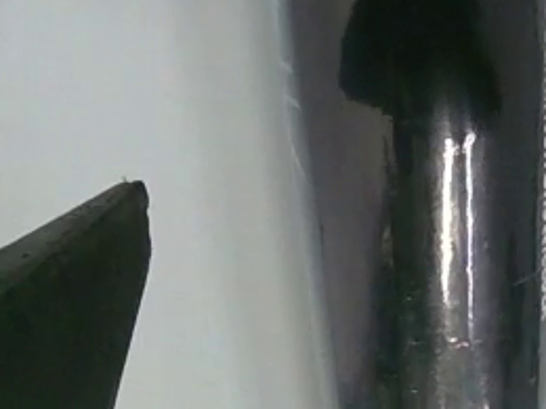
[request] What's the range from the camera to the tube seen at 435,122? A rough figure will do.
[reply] Approximately 152 mm
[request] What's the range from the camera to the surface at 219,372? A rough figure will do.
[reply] Approximately 290 mm
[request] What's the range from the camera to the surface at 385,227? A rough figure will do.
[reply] Approximately 167 mm
